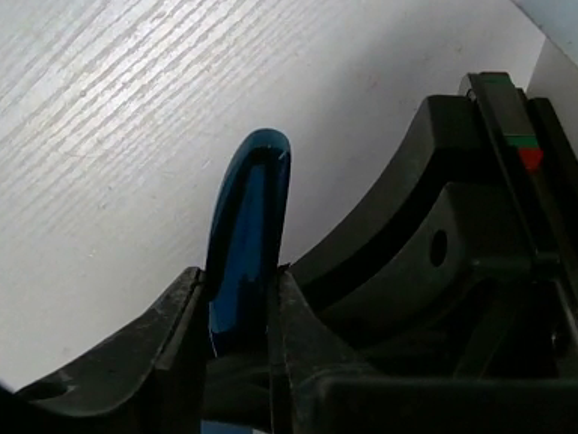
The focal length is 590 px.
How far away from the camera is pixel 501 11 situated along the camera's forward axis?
0.255 m

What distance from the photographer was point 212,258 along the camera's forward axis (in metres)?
0.141

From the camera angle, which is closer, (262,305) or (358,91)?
(262,305)

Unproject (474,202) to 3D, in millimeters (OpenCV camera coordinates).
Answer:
(38, -3, 122)

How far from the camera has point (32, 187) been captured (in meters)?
0.247

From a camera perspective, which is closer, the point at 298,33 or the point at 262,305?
the point at 262,305

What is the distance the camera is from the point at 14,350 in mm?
260

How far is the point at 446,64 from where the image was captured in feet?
0.845

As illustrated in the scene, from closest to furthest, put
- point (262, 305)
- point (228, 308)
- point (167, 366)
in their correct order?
point (167, 366), point (262, 305), point (228, 308)

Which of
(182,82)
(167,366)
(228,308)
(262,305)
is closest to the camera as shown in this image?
(167,366)

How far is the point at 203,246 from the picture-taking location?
0.261 metres

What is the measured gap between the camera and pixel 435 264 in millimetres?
126

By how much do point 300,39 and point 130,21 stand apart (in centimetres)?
7.1

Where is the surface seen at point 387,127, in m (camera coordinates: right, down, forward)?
(0.043, -0.039, 0.260)

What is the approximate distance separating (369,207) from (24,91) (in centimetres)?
16.5

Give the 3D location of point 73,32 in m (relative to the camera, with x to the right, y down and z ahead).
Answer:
(-0.089, -0.076, 0.237)

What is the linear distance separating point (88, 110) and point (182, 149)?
43 millimetres

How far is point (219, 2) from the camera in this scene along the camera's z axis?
0.242 metres

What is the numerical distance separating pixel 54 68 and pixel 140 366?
19.2cm

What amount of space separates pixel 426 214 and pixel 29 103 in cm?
18.0

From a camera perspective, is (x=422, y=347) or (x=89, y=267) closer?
(x=422, y=347)

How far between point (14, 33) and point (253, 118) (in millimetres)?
104

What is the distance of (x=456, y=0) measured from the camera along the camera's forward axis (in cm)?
25.2
